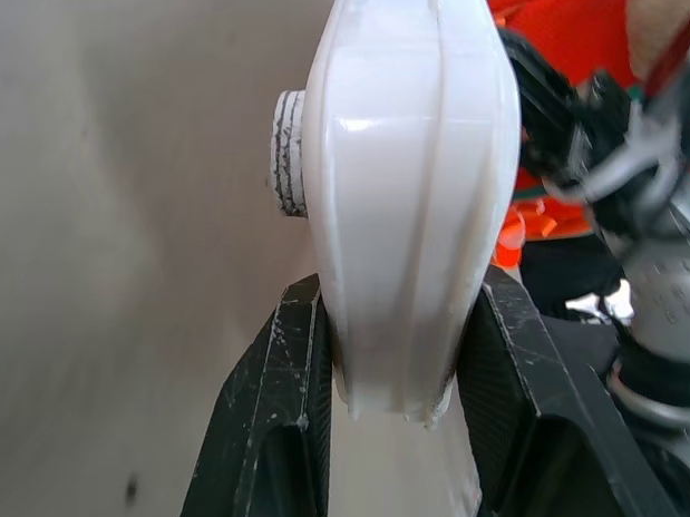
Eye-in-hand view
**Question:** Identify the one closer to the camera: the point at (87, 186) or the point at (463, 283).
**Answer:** the point at (463, 283)

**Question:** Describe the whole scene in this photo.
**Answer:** A black two-fingered gripper is holding a glossy white plastic object with rounded edges and a ridged round knob on its side. A plain pale grey-beige surface fills the left of the view. On the right, out of focus, are bright orange-red items and parts of what looks like robotic equipment in black and grey.

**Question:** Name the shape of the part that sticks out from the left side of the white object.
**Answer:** A short, round cylinder

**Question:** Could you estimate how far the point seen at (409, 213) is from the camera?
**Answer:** about 0.059 m

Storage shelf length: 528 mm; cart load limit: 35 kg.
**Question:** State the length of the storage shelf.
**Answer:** 528 mm

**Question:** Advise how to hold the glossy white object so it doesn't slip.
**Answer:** Grip both sides firmly and evenly

